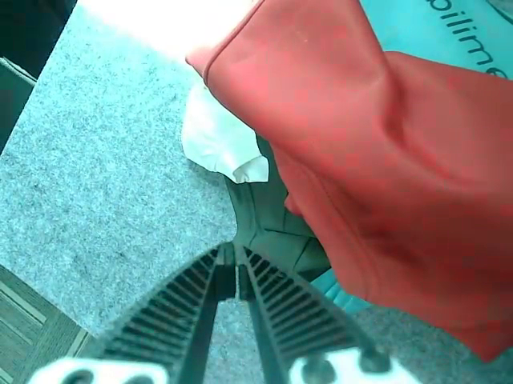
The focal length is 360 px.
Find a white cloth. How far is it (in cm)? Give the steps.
Position in the image: (217, 140)
Edges: (185, 111), (260, 182)
Span in pixels = sqrt((260 - 185)^2 + (182 - 111)^2) = 103 px
Real span ≈ 7.3 cm
Distance from the camera = focal length * real span / span in pixels = 360 * 7.3 / 103 = 25.5 cm
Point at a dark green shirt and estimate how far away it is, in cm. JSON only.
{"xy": [268, 217], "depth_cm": 25.4}
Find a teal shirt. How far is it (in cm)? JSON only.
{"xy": [449, 33], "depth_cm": 19.7}
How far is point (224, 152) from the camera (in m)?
0.248
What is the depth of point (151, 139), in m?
0.296
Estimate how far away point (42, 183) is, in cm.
31.4
